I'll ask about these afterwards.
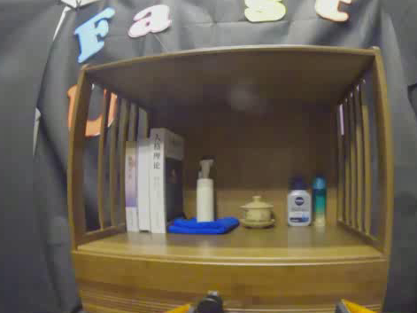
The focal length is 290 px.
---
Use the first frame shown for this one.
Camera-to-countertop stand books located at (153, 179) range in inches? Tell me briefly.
25.1 inches or so.
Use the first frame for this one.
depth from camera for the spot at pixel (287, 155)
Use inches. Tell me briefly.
Roughly 28.6 inches.
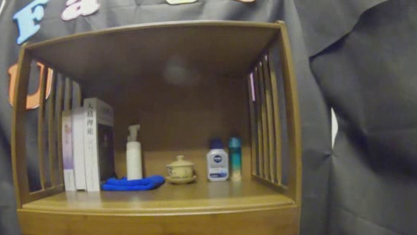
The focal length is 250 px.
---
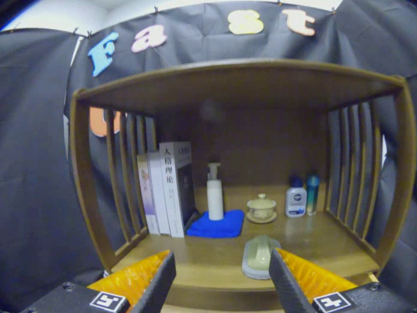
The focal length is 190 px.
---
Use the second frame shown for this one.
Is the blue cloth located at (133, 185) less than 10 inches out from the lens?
No
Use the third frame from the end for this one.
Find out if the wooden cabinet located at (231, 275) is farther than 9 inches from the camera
Yes
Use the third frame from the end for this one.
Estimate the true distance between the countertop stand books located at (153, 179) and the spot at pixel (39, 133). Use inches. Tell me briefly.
36.0 inches
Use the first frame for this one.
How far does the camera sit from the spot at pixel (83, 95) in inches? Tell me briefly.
Roughly 20.2 inches from the viewpoint.
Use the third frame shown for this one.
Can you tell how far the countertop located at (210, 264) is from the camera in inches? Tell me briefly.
Somewhere near 12.5 inches.
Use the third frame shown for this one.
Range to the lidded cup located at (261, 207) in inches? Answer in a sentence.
The depth is 18.9 inches.
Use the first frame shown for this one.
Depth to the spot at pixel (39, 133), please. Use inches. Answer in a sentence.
Its depth is about 46.8 inches.
